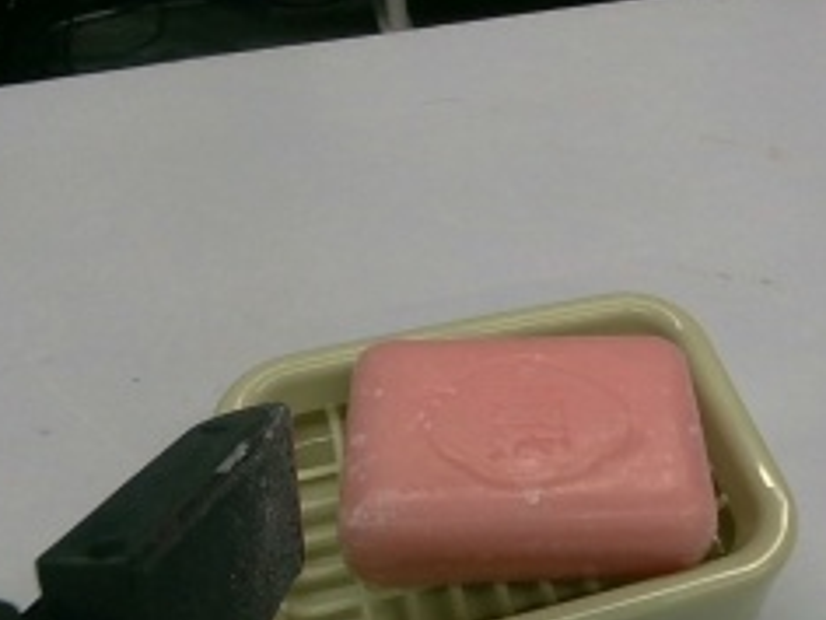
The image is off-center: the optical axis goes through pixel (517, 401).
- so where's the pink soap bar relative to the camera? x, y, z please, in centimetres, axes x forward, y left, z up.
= (15.3, -0.1, -1.5)
